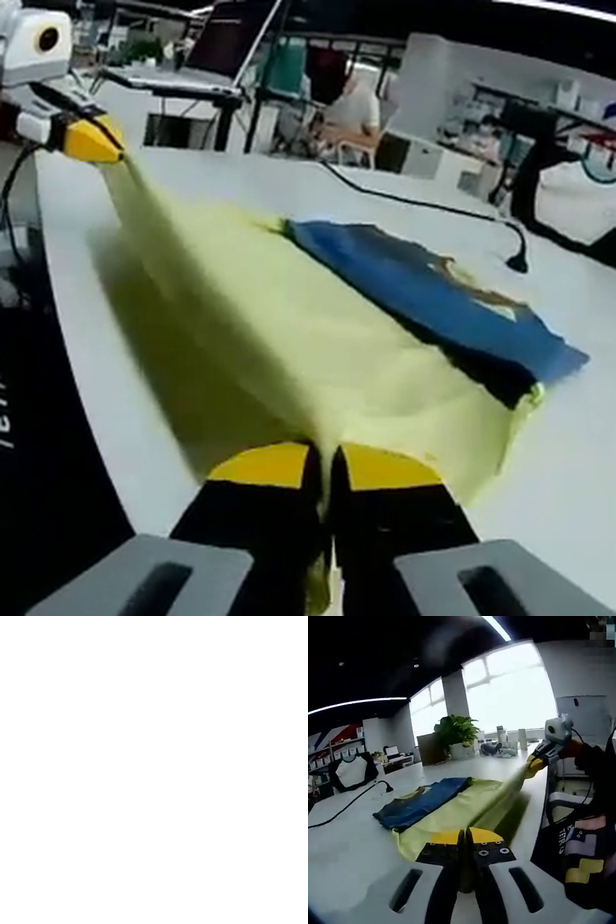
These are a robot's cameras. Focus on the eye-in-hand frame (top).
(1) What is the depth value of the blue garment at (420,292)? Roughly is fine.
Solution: ~38 cm
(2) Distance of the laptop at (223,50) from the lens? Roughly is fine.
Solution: ~85 cm
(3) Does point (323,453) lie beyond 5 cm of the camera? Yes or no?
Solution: yes
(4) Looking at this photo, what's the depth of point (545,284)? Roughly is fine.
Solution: ~57 cm
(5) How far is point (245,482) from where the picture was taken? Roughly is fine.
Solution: ~9 cm
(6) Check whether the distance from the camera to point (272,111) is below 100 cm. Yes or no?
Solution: no
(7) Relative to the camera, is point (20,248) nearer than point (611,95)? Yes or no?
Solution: yes
